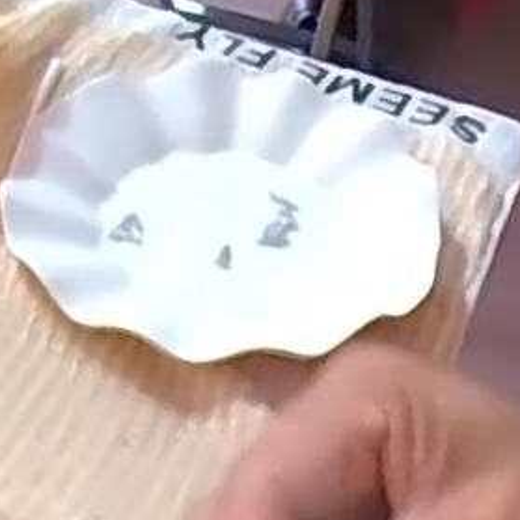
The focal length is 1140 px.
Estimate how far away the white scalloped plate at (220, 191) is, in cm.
50.9
